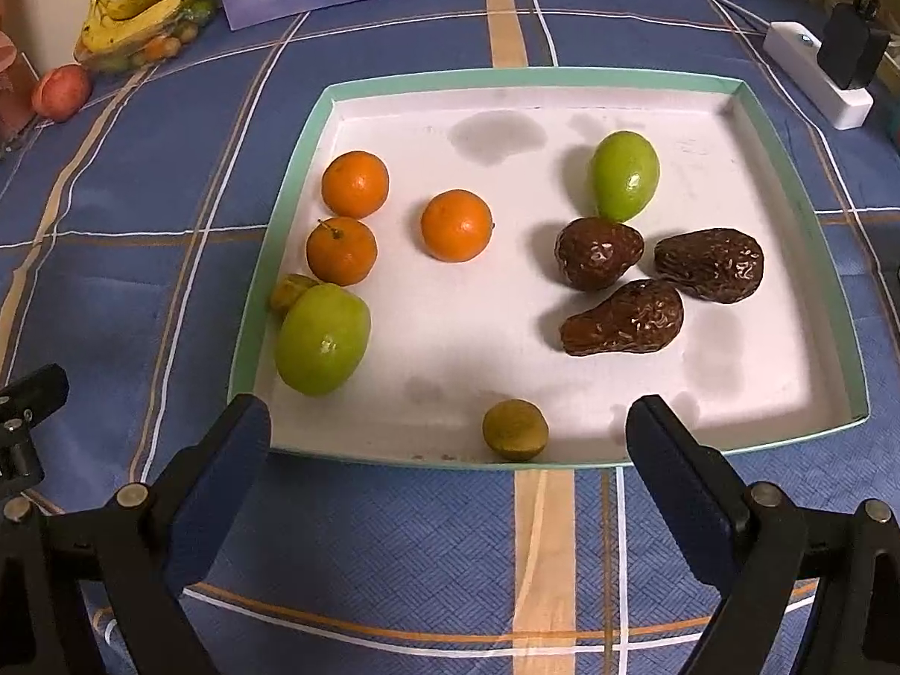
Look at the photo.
If the arm must grab whichever item is horizontally nearer the right edge of the image, which does it take, the smaller green fruit located at <291, 286> or the small olive-coloured fruit located at <515, 428>? the small olive-coloured fruit
Seen from the camera, in which direction would pushing the smaller green fruit located at <291, 286> sideways never bring it nearer to the small olive-coloured fruit located at <515, 428>: right or left? left
From the camera's view, the space between the power strip located at <792, 47> and the large green fruit located at <320, 346> lies on which side of the power strip located at <792, 47>, left or right? left
If the camera's view of one object were obstructed by the other after lining them up, which would be doing the obstructing, the power strip located at <792, 47> or the small olive-coloured fruit located at <515, 428>? the small olive-coloured fruit
Taking error as where the robot ended minus where it should be, in image x increasing rightward: if it should be at the power strip located at <792, 47> but ended at the large green fruit located at <320, 346>, is the error negative or positive? negative
